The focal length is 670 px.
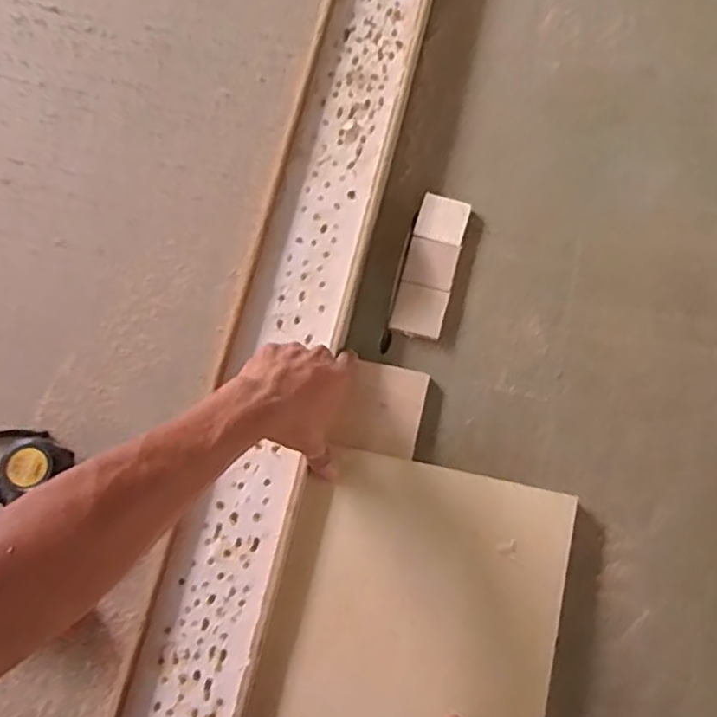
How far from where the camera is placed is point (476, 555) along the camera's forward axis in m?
0.588

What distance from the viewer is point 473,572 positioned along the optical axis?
0.584m

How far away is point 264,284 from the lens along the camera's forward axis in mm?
684

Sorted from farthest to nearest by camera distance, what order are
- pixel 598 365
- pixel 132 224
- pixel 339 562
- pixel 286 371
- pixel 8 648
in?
pixel 132 224 > pixel 598 365 > pixel 339 562 > pixel 286 371 > pixel 8 648

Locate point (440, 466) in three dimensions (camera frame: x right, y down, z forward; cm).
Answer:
(7.8, 10.3, 62.5)

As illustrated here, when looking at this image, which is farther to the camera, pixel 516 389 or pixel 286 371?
pixel 516 389

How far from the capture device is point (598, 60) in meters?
0.766

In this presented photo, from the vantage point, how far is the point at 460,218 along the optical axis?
70.7cm

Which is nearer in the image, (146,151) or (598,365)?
(598,365)

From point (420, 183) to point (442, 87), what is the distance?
0.119 metres

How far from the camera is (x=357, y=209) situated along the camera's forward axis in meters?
0.700

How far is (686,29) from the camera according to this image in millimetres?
769

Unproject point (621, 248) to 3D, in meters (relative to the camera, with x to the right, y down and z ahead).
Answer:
(0.277, -0.114, 0.694)

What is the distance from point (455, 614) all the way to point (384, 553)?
0.273 ft

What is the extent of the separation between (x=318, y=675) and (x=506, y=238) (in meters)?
0.464

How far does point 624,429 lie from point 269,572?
366 mm

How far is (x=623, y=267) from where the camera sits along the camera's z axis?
0.688 meters

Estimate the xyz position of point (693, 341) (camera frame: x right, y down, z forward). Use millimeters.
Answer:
(341, -17, 658)

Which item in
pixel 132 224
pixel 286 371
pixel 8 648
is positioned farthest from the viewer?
pixel 132 224

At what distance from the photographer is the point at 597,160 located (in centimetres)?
72.6

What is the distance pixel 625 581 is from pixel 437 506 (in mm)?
187

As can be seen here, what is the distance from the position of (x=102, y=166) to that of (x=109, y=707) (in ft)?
1.752

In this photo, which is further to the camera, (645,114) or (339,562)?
(645,114)
